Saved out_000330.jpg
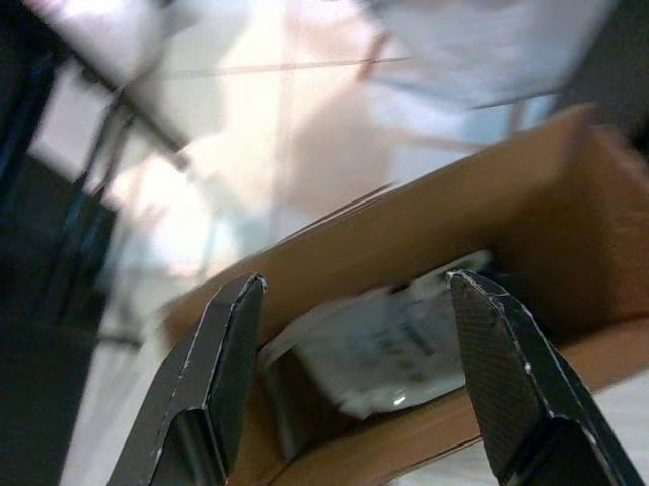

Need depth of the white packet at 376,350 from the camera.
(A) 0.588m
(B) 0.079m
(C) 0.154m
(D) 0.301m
A

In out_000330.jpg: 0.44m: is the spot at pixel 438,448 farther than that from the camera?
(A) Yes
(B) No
B

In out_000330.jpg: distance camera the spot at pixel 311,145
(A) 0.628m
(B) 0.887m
B

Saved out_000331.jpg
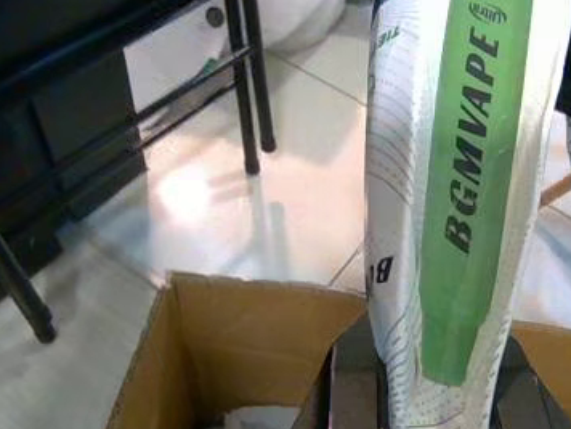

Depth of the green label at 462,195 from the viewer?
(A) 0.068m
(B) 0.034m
A

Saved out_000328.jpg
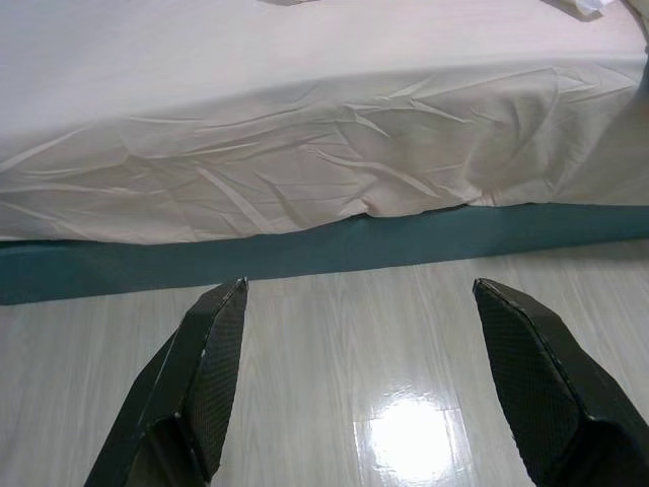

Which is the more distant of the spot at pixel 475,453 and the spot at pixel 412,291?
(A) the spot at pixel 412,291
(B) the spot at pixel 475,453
A

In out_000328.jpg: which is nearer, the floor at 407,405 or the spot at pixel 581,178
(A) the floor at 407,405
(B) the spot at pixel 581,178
B

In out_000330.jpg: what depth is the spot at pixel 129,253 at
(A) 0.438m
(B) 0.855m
B

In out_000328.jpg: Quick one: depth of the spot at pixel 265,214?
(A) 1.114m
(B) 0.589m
B

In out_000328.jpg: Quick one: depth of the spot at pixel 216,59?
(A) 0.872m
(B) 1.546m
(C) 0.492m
C

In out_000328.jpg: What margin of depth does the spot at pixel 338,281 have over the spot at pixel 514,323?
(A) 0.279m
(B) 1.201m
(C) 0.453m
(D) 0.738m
D

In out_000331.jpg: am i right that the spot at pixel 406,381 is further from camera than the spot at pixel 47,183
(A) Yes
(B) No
B

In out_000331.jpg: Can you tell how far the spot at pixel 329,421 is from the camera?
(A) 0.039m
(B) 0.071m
B

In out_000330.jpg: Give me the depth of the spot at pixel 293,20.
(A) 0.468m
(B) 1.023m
B

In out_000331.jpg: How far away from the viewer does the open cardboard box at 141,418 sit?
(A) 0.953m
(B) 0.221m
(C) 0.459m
C

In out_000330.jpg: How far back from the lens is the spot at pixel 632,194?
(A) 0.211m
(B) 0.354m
B

